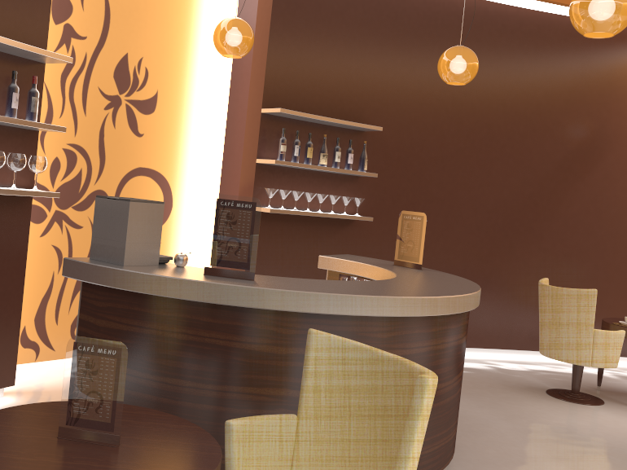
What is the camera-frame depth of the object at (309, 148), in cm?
659.5
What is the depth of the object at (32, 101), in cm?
454.3
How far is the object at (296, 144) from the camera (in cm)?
649.9
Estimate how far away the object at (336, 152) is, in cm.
679.4
